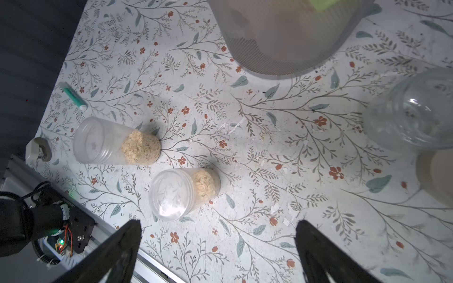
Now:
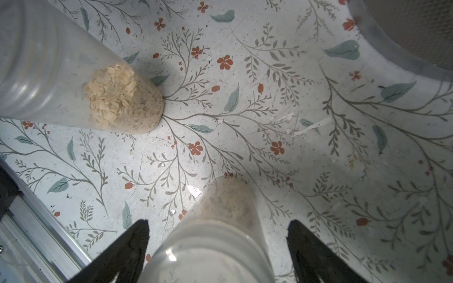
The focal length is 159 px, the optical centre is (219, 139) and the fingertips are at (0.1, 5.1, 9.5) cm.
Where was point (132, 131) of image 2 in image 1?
[146, 161]
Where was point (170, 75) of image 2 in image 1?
[160, 127]
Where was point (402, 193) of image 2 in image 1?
[293, 142]
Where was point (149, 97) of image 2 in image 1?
[150, 142]
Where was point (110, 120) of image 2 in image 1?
[134, 157]
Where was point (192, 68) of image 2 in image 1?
[170, 119]
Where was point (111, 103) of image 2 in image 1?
[133, 150]
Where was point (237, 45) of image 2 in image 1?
[189, 99]
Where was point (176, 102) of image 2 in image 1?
[166, 140]
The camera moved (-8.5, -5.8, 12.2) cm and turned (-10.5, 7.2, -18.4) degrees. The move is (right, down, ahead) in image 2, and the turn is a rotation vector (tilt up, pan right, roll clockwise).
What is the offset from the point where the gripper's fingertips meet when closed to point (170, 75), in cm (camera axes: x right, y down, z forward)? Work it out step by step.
Same point in image 1: (160, 127)
Lens distortion: small
Without the rotation = (160, 127) rotated by (10.5, -7.2, 18.4) degrees = (146, 72)
Disparity in x = 146 − 170 = -24 px
Pixels from centre = 146 − 219 = -73 px
Depth = (focal length × move right − pixels from centre × move ahead) ÷ disparity = (159 × (-8.5) − (-73) × 12.2) ÷ (-24) = (-1351.5 − (-890.6)) ÷ (-24) = -460.9 ÷ (-24) = 19.2 cm
Right of the camera ≈ -5.9 cm
Down from the camera ≈ -7.1 cm
Offset = (right, down, depth) − fingertips = (-5.9, -7.1, 19.2) − (0.1, 5.1, 9.5) = (-6.0, -12.2, 9.7) cm
Between the fingers? no
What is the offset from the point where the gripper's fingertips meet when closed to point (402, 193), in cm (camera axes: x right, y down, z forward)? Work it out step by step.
Same point in image 1: (293, 142)
Lens distortion: small
Without the rotation = (293, 142) rotated by (10.5, -7.2, 18.4) degrees = (270, 133)
Disparity in x = 270 − 402 = -132 px
Pixels from centre = 270 − 219 = 51 px
Depth = (focal length × move right − pixels from centre × move ahead) ÷ disparity = (159 × (-8.5) − 51 × 12.2) ÷ (-132) = (-1351.5 − 622.2) ÷ (-132) = -1973.7 ÷ (-132) = 15.0 cm
Right of the camera ≈ 17.3 cm
Down from the camera ≈ 4.8 cm
Offset = (right, down, depth) − fingertips = (17.3, 4.8, 15.0) − (0.1, 5.1, 9.5) = (17.2, -0.3, 5.5) cm
Between the fingers? no
